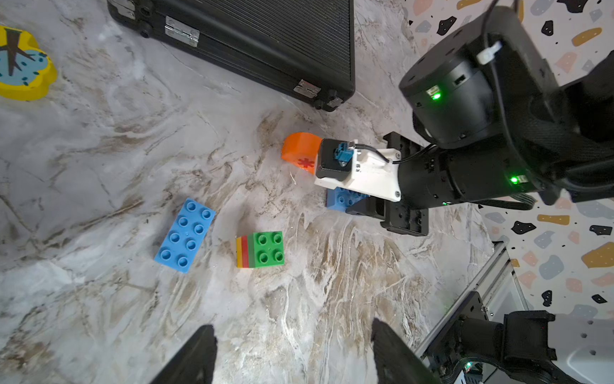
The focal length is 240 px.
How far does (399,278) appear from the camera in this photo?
0.405 metres

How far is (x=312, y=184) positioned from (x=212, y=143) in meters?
0.146

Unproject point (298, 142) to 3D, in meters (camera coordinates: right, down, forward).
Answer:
(-0.012, -0.060, 0.317)

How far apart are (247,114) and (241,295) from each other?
213 millimetres

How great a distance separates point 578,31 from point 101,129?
80.6 centimetres

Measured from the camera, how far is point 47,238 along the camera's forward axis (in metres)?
0.187

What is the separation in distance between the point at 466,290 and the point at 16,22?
0.746 meters

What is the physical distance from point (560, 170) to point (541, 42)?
0.566 m

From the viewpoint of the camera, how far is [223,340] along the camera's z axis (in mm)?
241

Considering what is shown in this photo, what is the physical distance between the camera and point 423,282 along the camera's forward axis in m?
0.437

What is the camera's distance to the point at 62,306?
18.2cm

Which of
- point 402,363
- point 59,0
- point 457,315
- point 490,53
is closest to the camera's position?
point 402,363

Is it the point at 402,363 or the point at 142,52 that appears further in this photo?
the point at 142,52

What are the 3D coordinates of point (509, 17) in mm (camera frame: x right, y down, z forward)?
(123, -100, 156)

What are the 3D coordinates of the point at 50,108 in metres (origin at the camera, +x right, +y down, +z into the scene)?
(-0.234, -0.071, 0.207)

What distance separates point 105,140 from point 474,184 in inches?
13.30

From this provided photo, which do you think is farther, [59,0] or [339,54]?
[339,54]

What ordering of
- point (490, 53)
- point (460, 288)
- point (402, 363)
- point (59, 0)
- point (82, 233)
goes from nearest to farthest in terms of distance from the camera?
point (402, 363)
point (490, 53)
point (82, 233)
point (59, 0)
point (460, 288)

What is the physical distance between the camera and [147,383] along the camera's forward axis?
200 mm

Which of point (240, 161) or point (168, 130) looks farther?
point (240, 161)

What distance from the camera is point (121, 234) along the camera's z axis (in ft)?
0.705

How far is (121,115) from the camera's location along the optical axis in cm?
23.7

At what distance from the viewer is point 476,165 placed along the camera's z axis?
7.83 inches
